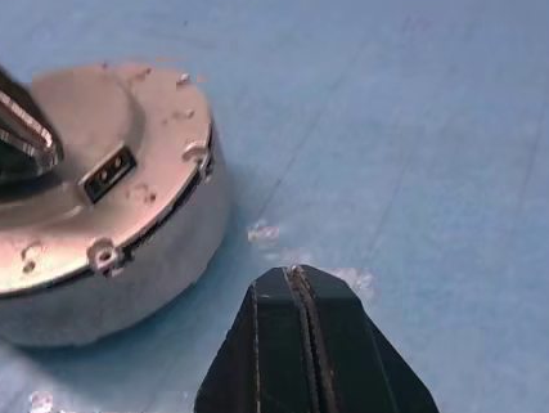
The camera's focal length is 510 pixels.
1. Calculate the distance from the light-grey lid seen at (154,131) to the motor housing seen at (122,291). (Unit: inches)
1.9
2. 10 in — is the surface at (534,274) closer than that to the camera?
Yes.
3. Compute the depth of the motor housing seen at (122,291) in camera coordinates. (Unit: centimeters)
12.8
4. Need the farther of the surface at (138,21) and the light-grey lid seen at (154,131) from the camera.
surface at (138,21)
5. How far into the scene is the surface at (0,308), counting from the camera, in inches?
4.8
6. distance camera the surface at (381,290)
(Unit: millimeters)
146
